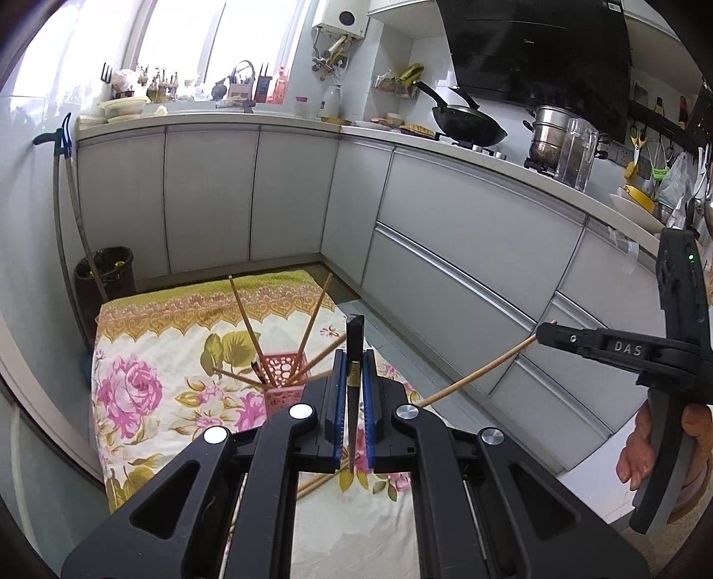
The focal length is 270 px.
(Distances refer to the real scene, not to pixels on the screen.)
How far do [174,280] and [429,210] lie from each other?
44.66 inches

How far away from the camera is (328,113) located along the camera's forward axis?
1.468 meters

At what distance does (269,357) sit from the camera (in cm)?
40.2

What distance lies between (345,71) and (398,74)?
14.76 inches

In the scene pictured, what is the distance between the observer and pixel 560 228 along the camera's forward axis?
549 millimetres

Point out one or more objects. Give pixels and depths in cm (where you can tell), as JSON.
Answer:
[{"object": "pink perforated holder", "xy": [280, 396], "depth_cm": 35.8}, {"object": "floral cloth", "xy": [147, 378], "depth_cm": 37.8}, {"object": "leaning pole", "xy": [59, 222]}, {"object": "dark bin", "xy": [104, 271]}, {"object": "black chopstick", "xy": [354, 338], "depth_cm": 11.8}, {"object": "wooden chopstick", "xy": [477, 373]}]

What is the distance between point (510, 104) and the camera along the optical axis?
3.132 feet

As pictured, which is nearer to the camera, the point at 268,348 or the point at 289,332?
the point at 268,348

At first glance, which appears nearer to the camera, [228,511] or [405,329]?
[228,511]

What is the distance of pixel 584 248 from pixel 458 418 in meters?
0.673

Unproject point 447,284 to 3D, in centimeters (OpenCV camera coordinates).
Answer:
(30.3, -2.3, 88.7)

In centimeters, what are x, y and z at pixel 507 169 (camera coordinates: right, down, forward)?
(41.2, -33.2, 61.5)

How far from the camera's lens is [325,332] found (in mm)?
617

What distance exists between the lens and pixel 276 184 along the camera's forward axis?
3.778 ft

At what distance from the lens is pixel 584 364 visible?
1.734ft

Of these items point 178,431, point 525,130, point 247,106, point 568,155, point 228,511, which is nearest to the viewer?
point 228,511

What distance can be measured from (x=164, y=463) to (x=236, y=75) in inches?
71.48

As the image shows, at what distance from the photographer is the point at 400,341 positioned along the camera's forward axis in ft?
3.713
